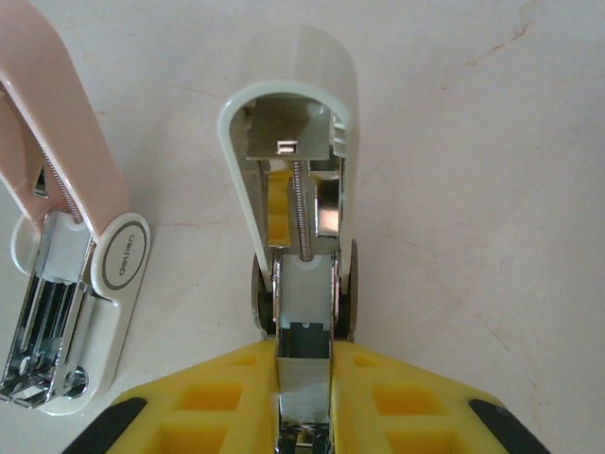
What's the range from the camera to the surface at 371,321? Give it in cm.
11.5
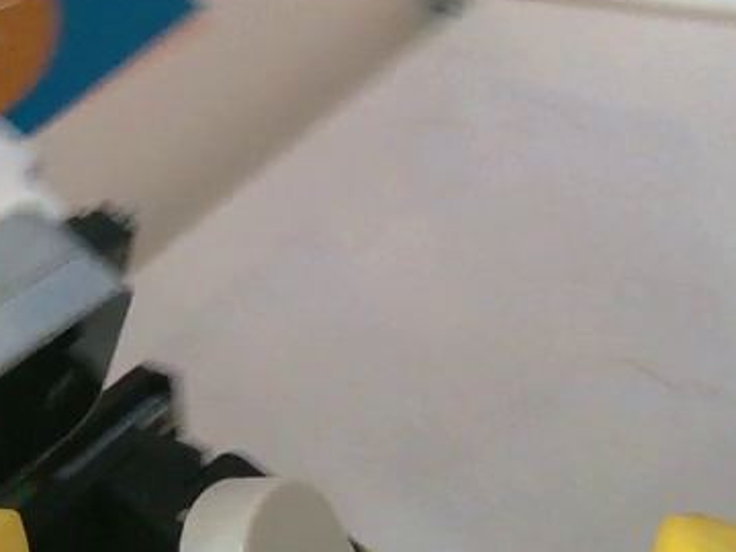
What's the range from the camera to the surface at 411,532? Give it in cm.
40.9
